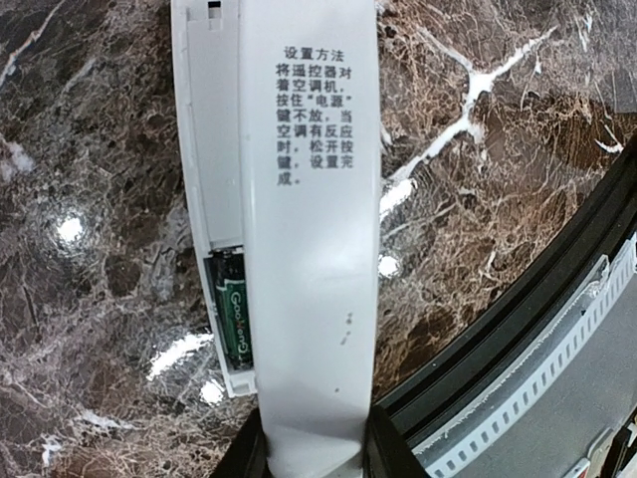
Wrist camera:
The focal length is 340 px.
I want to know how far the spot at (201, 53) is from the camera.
Around 9 centimetres.
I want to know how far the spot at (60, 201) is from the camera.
Around 11 centimetres.
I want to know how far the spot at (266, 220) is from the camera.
Around 6 centimetres.
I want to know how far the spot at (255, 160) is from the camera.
Around 6 centimetres.
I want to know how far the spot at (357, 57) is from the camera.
Around 6 centimetres.
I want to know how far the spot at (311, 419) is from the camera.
Around 8 centimetres.
